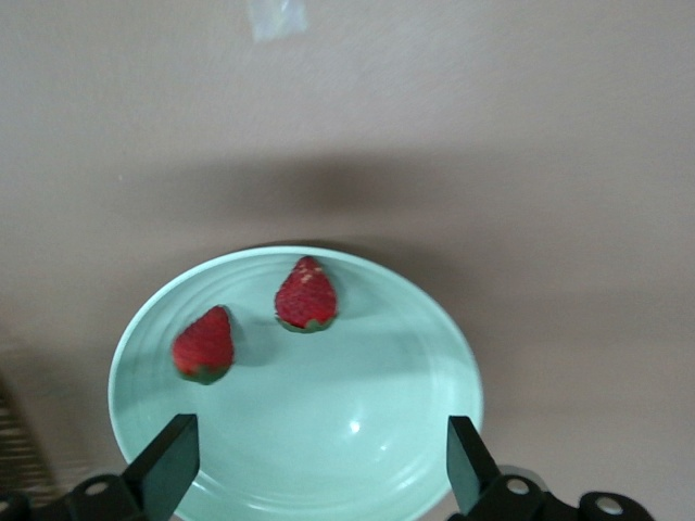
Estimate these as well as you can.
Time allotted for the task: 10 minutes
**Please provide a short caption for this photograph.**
A robotic gripper approaching fruit on a dish

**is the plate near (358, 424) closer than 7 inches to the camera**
No

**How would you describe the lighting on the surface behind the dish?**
Dim, with soft shadows

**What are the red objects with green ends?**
Strawberries

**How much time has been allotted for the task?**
10 minutes

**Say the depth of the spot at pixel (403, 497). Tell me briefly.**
In camera coordinates, the spot at pixel (403, 497) has a depth of 10.0 inches.

